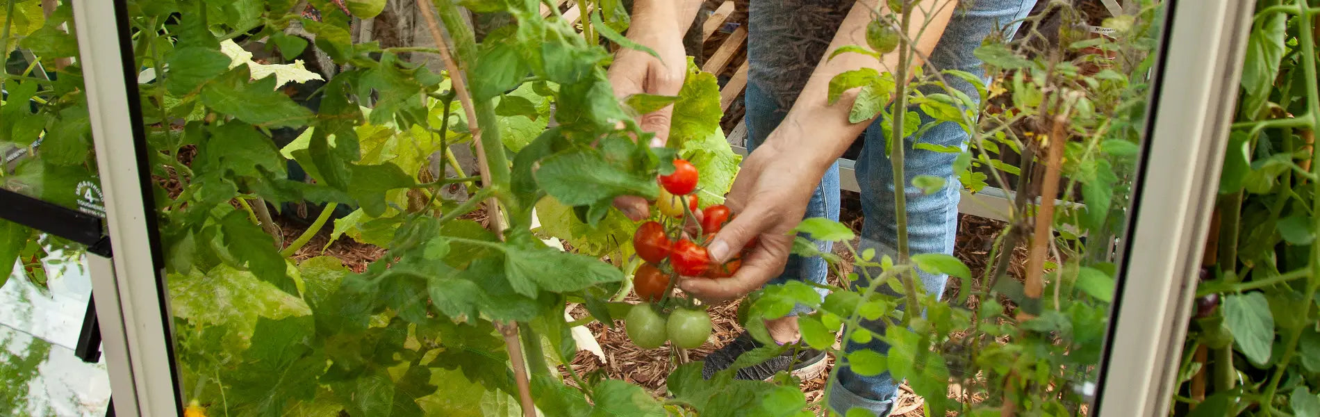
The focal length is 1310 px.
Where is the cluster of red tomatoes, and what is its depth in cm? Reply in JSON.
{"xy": [674, 261], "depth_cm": 125.6}
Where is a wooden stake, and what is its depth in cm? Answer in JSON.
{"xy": [1044, 211], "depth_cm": 102.4}
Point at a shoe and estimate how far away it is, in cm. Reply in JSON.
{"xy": [765, 367], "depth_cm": 151.5}
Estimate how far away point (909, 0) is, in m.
1.11
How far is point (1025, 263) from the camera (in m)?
1.06
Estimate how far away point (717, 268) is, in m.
1.28
